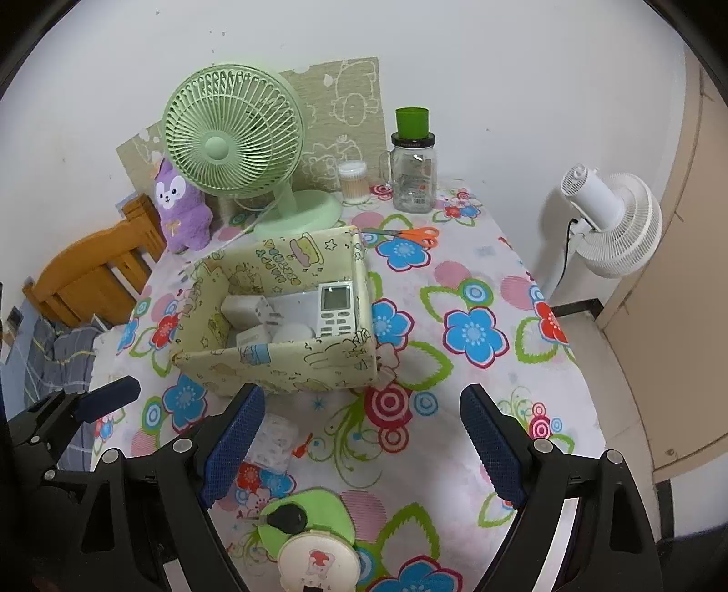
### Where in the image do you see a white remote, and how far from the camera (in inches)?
335,308, 12.9 inches

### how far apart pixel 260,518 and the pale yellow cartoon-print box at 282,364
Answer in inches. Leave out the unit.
6.3

